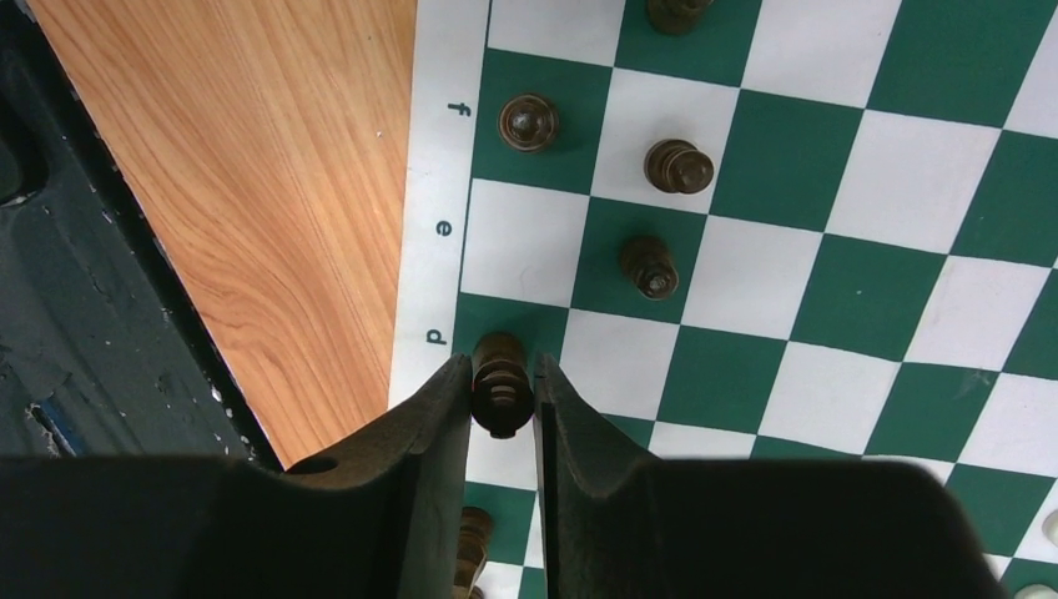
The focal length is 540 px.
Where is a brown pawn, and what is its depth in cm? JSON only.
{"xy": [527, 115], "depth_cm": 12.2}
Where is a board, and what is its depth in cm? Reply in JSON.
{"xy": [850, 336], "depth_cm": 17.6}
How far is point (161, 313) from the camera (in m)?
0.18
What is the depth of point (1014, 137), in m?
0.15
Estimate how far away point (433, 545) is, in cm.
9.4
